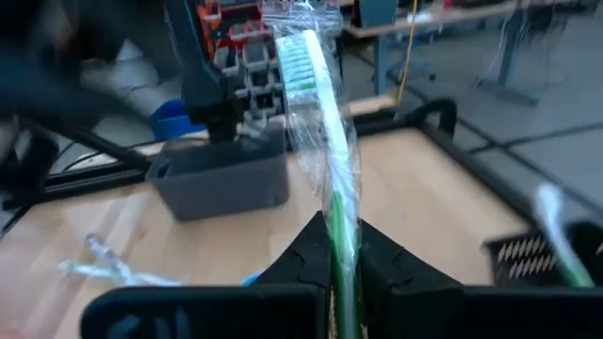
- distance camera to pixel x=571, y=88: 102.9 in
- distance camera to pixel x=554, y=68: 120.1 in
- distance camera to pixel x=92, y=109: 4.7 in
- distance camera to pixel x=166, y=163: 18.7 in
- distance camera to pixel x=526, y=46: 99.4 in
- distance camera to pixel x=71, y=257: 16.3 in
